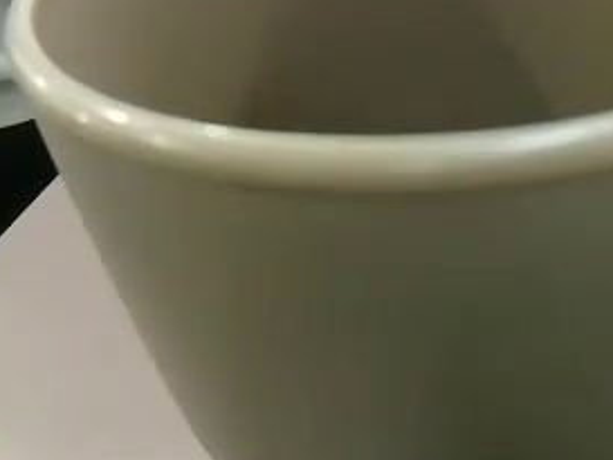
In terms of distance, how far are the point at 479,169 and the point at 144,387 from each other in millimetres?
227

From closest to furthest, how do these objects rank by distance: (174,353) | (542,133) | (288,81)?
1. (542,133)
2. (174,353)
3. (288,81)

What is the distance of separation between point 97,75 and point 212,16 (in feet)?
0.065

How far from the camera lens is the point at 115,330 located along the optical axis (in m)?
0.278

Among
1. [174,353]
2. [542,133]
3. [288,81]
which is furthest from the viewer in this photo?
[288,81]

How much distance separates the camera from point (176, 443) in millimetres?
239

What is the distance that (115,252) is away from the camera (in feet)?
0.211

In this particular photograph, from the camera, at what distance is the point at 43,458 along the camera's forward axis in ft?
0.779

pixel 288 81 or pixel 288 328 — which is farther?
pixel 288 81

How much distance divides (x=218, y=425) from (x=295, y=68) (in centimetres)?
5.1

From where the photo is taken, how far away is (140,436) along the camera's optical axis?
0.795 feet

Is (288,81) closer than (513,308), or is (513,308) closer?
(513,308)

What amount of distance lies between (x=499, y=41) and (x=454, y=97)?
11mm

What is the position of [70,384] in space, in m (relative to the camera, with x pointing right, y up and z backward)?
(-0.079, -0.052, -0.260)

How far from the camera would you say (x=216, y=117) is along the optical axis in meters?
0.101

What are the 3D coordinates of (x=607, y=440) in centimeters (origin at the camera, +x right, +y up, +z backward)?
(2.5, -1.9, -6.5)

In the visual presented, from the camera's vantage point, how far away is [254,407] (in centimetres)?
6.7

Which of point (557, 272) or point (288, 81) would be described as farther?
point (288, 81)

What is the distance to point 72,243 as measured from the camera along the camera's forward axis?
317 millimetres

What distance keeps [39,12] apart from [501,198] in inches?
1.86

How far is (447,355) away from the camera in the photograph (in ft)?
0.182

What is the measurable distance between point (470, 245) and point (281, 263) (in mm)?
12

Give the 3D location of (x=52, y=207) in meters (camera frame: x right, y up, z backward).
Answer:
(-0.109, 0.008, -0.337)
